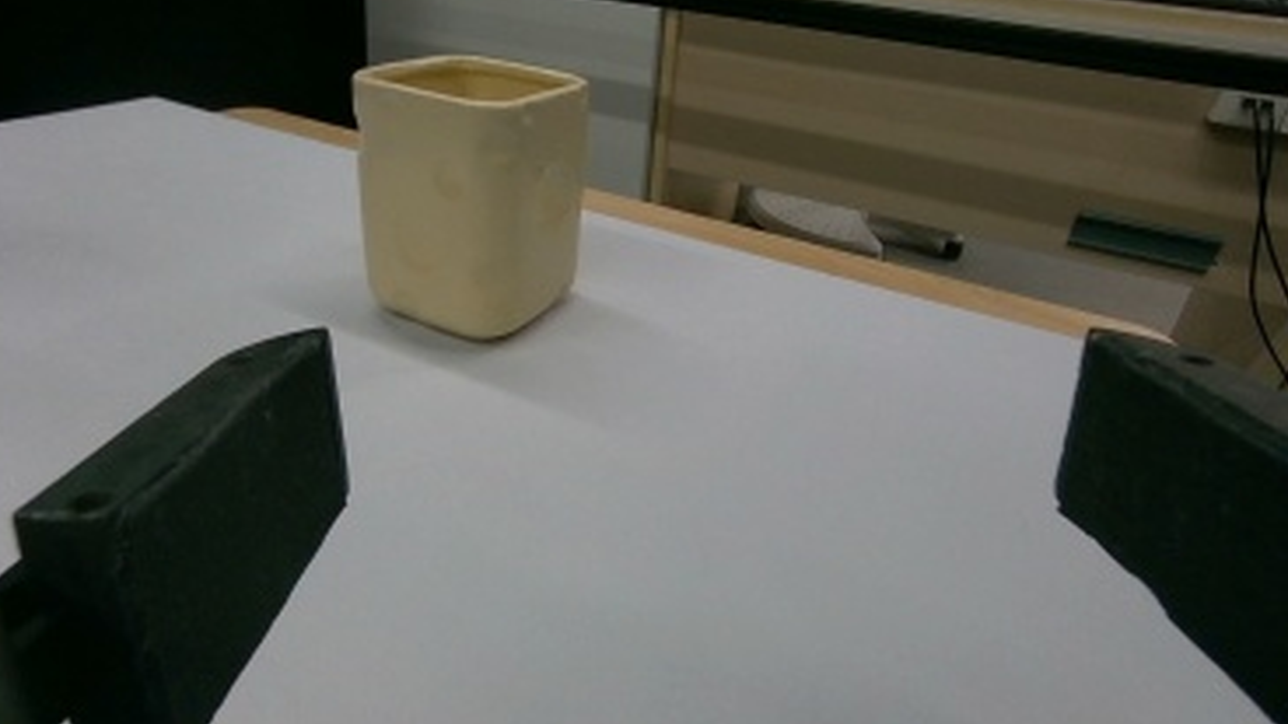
Q1. I'd like to know the width of the cream square cup.
A1. about 95 mm

Q2. Depth estimate for the cream square cup, please.
A2. about 289 mm

